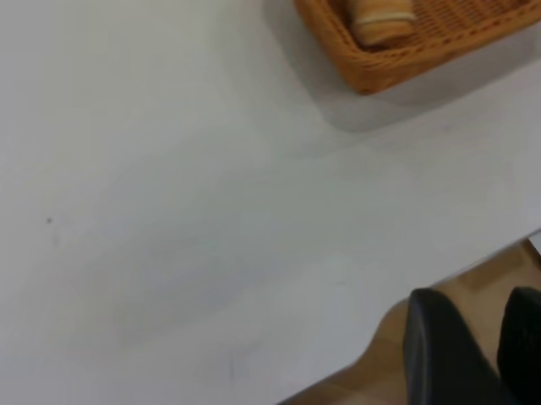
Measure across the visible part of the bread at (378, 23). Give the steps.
Real size ≈ 5.4 cm
Endpoints: (351, 23), (411, 23)
Size in the image = 411 − 351 = 60 px
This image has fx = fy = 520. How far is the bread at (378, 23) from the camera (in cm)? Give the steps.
Depth = focal length × real size ÷ size in the image = 520 × 5.4 ÷ 60 = 46.8 cm
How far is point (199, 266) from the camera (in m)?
0.436
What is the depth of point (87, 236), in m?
0.450
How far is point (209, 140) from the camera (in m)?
0.487
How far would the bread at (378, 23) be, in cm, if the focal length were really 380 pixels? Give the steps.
Depth = focal length × real size ÷ size in the image = 380 × 5.4 ÷ 60 = 34.2 cm
